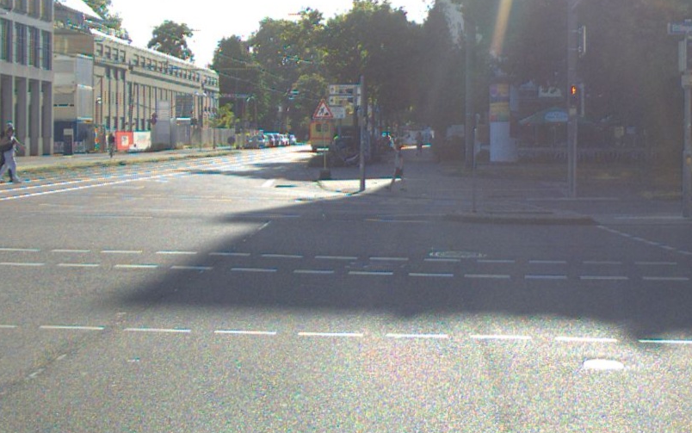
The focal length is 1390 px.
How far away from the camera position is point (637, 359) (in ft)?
33.7

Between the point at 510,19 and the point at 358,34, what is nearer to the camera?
the point at 510,19

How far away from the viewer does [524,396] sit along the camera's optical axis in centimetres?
872

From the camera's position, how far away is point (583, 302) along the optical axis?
13.8 metres

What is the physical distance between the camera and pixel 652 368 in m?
9.88

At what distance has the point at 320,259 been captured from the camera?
17.9 metres

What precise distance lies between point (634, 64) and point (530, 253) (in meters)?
29.4

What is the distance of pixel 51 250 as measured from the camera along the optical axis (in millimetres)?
18782

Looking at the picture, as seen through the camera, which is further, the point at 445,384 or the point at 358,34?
the point at 358,34

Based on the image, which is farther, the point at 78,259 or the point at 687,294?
the point at 78,259

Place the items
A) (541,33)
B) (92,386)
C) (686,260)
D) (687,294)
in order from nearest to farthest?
1. (92,386)
2. (687,294)
3. (686,260)
4. (541,33)

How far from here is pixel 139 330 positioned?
11.4 m

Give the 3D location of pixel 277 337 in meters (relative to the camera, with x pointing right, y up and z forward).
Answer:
(-0.53, -0.90, 11.14)

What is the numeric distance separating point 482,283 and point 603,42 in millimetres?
32233

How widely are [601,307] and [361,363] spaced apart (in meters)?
4.17

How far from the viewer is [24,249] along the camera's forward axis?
18664 millimetres

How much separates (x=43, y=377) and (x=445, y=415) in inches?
109

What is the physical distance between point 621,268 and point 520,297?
338 centimetres

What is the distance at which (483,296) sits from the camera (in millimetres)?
14133

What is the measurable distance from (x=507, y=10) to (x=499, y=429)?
133 feet

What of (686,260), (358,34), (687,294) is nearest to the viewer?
(687,294)

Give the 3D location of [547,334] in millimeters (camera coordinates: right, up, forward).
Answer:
(1663, -927, 11416)

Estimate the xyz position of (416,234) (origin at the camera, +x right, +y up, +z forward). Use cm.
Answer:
(110, -27, 2183)
